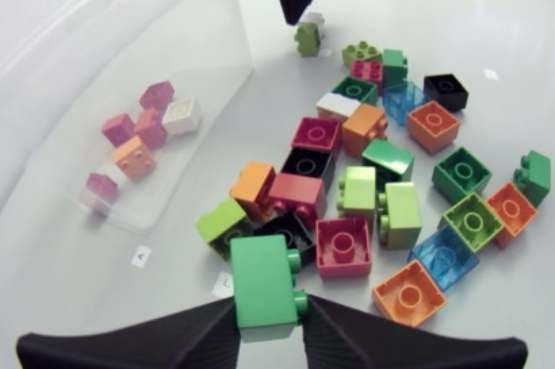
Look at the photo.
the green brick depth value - 0.102 m
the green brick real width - 0.020 m
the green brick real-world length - 0.031 m
